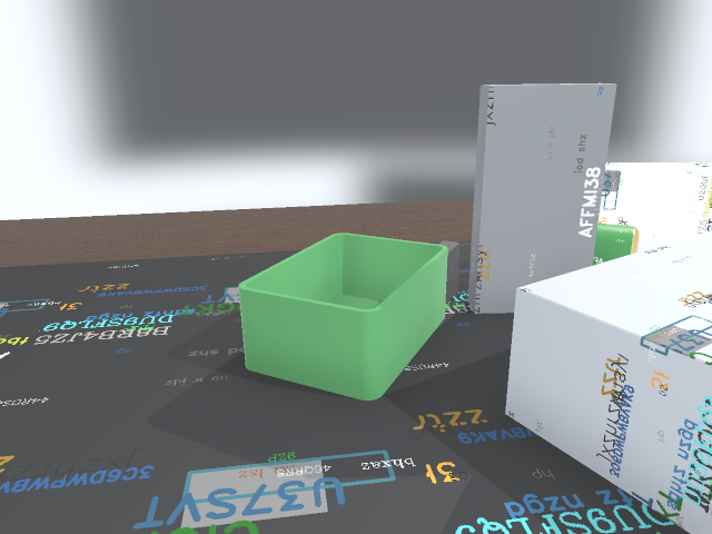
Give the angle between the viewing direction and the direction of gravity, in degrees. 71
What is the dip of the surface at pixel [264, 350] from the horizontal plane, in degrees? 90
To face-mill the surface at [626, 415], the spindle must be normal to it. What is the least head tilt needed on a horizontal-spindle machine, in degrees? 0
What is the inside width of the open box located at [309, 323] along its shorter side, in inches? 4.1
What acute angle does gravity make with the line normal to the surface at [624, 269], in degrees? 0
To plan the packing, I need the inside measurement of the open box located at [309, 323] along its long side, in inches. 5.9
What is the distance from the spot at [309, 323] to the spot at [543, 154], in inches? 9.5
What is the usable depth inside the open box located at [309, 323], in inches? 2.4
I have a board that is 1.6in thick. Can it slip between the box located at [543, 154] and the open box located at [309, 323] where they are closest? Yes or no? No.
